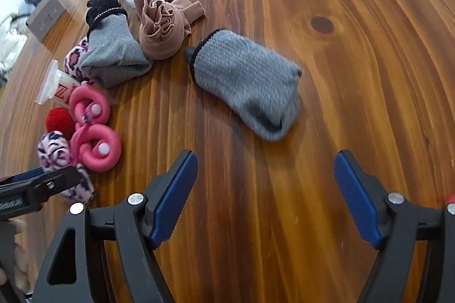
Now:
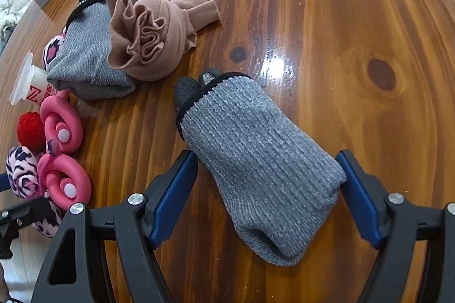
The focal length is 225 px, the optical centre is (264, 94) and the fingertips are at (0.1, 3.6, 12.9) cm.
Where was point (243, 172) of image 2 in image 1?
[237, 71]
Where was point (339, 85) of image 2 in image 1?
[293, 36]
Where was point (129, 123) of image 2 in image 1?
[150, 91]
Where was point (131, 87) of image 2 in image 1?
[148, 65]
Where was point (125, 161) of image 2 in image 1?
[150, 117]
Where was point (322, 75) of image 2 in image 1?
[279, 32]
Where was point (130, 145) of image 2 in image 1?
[152, 106]
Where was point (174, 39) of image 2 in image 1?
[178, 24]
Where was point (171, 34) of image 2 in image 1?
[176, 21]
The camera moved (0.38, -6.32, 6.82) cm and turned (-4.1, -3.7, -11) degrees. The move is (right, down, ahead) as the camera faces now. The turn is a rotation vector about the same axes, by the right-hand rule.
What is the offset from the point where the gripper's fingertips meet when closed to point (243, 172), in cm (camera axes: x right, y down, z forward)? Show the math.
Same point in image 1: (237, 71)
Lens distortion: small
With the camera's turn undone = (237, 71) rotated by (4.1, 3.7, 11) degrees = (258, 51)
Disparity in y = 51 − 172 = -121 px
Pixels from centre = 51 − 94 = -43 px
Depth = (focal length × move down − pixels from centre × move ahead) / disparity = (225 × (-6.32) − (-43) × 6.82) / (-121) = (-1422 − (-293.26)) / (-121) = -1128.74 / (-121) = 9.3 cm
Right of the camera ≈ -0.9 cm
Down from the camera ≈ 3.4 cm
Offset = (right, down, depth) − fingertips = (-0.9, 3.4, 9.3) − (0.1, 3.6, 12.9) = (-1.0, -0.2, -3.6) cm
If I closed now, would that point be between the fingertips? maybe
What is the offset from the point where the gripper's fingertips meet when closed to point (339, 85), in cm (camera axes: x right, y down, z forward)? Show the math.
Same point in image 1: (293, 36)
Lens distortion: small
With the camera's turn undone = (293, 36) rotated by (4.1, 3.7, 11) degrees = (321, 26)
Disparity in y = 26 − 85 = -59 px
Pixels from centre = 26 − 94 = -68 px
Depth = (focal length × move down − pixels from centre × move ahead) / disparity = (225 × (-6.32) − (-68) × 6.82) / (-59) = (-1422 − (-463.76)) / (-59) = -958.24 / (-59) = 16.2 cm
Right of the camera ≈ 5.6 cm
Down from the camera ≈ -0.7 cm
Offset = (right, down, depth) − fingertips = (5.6, -0.7, 16.2) − (0.1, 3.6, 12.9) = (5.5, -4.3, 3.3) cm
If I closed now, would that point be between the fingertips? no
